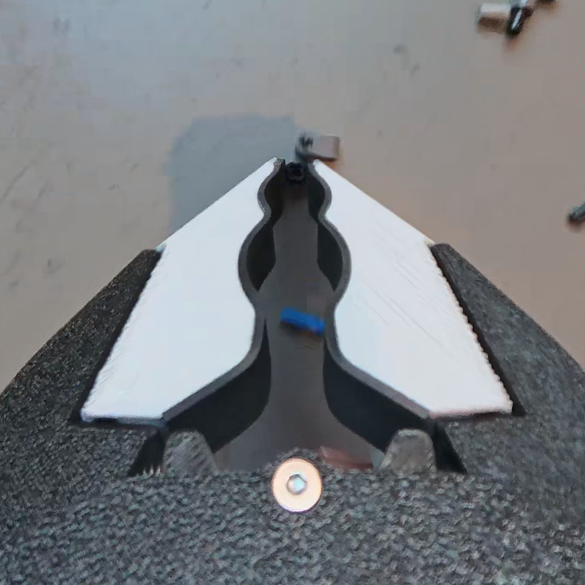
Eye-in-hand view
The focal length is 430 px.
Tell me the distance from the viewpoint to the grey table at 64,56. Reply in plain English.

The picture puts the grey table at 64,56 at a depth of 5.6 inches.

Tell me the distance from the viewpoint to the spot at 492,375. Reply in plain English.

The picture puts the spot at 492,375 at a depth of 2.9 inches.

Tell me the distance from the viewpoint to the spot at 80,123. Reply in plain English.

The picture puts the spot at 80,123 at a depth of 5.8 inches.

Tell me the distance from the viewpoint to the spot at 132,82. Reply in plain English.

The picture puts the spot at 132,82 at a depth of 5.7 inches.

